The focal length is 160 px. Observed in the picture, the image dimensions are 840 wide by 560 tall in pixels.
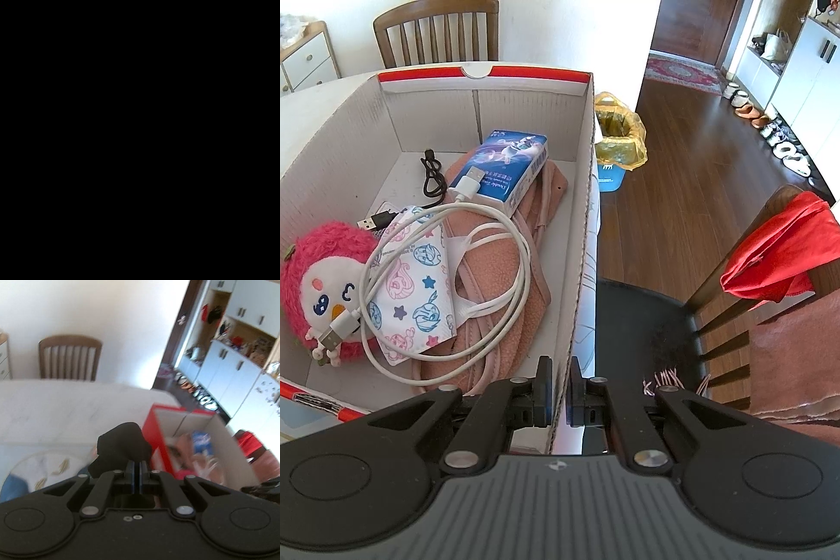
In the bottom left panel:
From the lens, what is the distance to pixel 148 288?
2.818 ft

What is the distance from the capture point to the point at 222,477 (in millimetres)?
345

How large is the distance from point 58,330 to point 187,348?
2501 millimetres

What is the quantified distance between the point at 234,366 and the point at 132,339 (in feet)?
4.895

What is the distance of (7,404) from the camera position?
374 mm

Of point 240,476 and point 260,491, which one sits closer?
point 260,491

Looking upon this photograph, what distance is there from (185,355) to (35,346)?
2.585 m

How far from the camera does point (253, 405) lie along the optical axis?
1560 millimetres

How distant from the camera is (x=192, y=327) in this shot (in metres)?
2.482

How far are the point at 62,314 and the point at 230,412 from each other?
2.157m

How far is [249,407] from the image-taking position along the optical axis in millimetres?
1618

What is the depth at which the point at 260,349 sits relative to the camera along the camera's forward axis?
5.195ft

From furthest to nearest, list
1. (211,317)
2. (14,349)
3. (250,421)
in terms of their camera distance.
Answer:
(211,317) > (250,421) > (14,349)

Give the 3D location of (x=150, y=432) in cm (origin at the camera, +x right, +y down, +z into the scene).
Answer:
(2.4, 2.8, 36.2)

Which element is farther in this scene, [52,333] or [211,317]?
[211,317]

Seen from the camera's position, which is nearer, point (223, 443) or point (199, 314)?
point (223, 443)

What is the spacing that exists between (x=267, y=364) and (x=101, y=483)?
2092mm

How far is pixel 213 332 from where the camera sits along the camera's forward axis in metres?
2.328

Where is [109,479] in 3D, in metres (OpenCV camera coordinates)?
(-0.018, 0.034, 0.088)

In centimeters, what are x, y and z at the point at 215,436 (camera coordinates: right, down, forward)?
(22.0, 4.5, 43.0)

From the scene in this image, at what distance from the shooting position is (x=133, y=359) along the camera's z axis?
1258mm

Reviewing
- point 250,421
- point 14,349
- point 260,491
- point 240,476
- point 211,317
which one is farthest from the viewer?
point 211,317

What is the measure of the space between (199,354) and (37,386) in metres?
2.777
